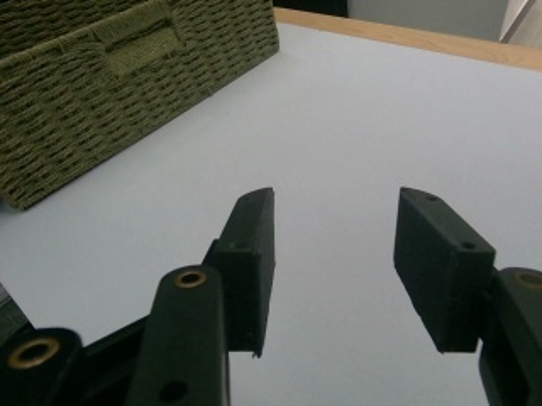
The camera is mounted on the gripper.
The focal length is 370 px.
Input: Work out how far the surface at (512, 257) is from the camera's viewpoint. Use mm.
Output: 242 mm
Input: Looking at this photo, what's the depth of the surface at (48, 85)? Use mm.
Output: 346 mm
Input: i need the depth for the surface at (527, 137)
Use mm.
Output: 317 mm
Input: Please compare the surface at (112, 340) and the surface at (17, 291) and say which is nearer to the camera.
Output: The surface at (112, 340)
Input: between the surface at (207, 381) and the surface at (356, 276) which is further from camera
Output: The surface at (356, 276)
Input: Estimate the distance that separates the surface at (112, 340) and the surface at (17, 291). Use mm.
Output: 295 mm
Input: Tell me how far it is between the surface at (527, 137) and the surface at (512, 257). Use mm.
Output: 141 mm
